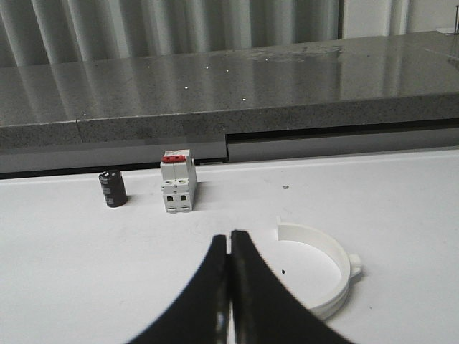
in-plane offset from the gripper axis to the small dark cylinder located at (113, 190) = 6 inches left, 5 inches down.
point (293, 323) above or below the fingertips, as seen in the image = Below.
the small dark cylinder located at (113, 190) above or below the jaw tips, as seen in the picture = Above.
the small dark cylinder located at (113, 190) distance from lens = 19 inches.
